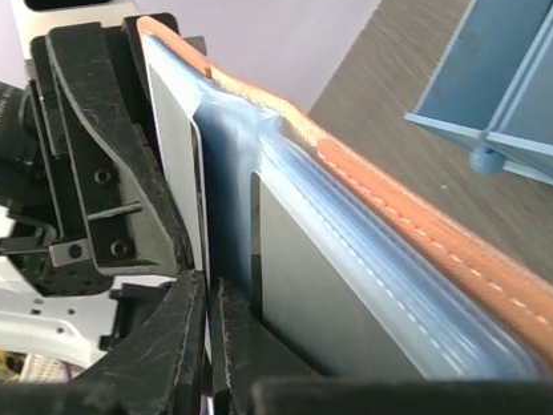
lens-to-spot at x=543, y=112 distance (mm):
302
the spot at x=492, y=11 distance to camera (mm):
361
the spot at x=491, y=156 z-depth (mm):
339
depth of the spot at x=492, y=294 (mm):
70
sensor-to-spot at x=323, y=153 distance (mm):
100
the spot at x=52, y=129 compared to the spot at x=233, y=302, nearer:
spot at x=233, y=302
